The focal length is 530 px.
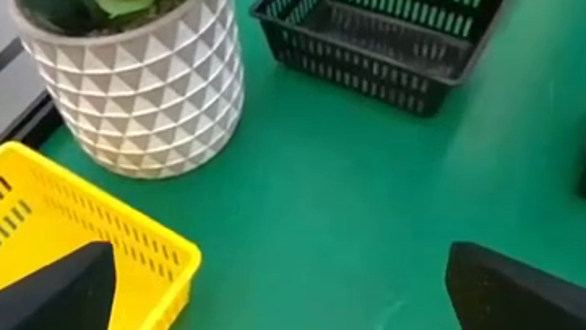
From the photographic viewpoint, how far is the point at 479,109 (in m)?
0.389

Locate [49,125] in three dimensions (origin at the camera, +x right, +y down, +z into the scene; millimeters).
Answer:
(-185, -30, 381)

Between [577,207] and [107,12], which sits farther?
[577,207]

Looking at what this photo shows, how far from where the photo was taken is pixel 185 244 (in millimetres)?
268

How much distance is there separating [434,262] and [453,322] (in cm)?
3.7

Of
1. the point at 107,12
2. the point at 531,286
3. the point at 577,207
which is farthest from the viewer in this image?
the point at 577,207

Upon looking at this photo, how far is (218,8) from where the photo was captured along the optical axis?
0.290 m

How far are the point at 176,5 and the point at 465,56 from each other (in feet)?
0.782

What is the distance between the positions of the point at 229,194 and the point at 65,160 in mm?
128

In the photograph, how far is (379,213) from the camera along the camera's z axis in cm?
34.2

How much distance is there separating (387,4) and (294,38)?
0.101m

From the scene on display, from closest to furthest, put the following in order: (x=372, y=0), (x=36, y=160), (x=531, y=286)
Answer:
(x=531, y=286), (x=36, y=160), (x=372, y=0)

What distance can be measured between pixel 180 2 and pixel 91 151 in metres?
0.133

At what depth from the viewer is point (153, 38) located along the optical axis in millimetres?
264

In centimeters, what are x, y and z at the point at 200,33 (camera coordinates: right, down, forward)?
(-5.1, -7.1, 28.3)

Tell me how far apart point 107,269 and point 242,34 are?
369 millimetres

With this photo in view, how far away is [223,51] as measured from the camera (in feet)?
1.028

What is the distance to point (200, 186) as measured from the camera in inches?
14.05

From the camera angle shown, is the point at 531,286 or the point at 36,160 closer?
the point at 531,286

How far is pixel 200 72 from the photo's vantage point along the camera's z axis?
30.1 centimetres

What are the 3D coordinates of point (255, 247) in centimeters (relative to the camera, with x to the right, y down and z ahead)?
(-2.4, 5.2, 32.9)

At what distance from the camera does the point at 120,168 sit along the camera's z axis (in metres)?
0.349

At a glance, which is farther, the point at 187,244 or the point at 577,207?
the point at 577,207
